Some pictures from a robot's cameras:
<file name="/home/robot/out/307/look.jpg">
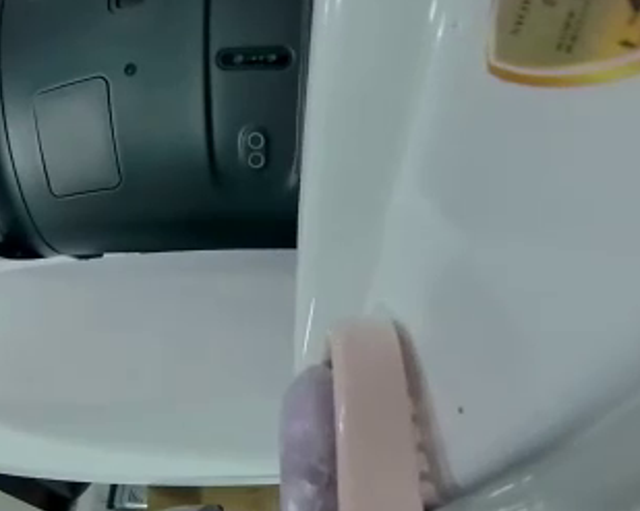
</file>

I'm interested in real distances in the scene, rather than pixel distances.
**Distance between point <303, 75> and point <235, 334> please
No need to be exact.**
Around 33 centimeters

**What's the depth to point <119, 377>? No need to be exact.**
Around 27 centimeters

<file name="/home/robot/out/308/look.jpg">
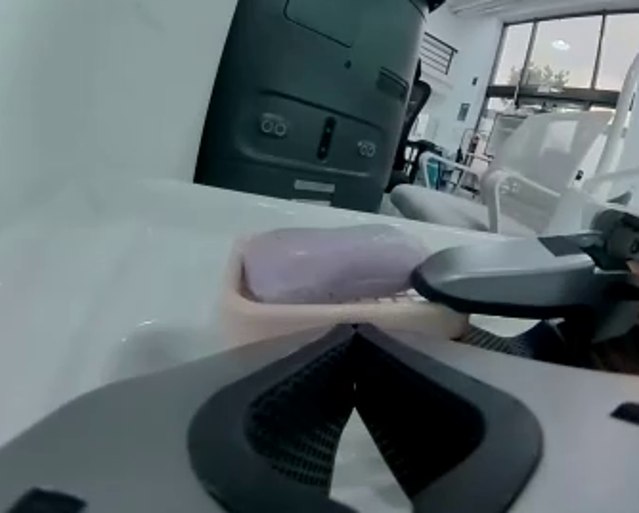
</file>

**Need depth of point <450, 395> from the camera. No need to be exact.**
Around 7 centimeters

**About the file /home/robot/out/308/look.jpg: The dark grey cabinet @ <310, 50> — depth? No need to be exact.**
Around 43 centimeters

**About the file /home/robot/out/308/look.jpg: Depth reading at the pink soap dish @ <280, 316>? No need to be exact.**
Around 12 centimeters

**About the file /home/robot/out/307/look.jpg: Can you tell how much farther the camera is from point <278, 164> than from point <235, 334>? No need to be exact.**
Around 13 centimeters

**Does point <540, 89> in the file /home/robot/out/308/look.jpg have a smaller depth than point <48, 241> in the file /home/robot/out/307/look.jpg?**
No

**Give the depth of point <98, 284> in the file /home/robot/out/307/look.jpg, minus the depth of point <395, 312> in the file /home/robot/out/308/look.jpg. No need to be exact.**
23 centimeters

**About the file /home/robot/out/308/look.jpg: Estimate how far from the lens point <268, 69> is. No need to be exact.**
Around 42 centimeters

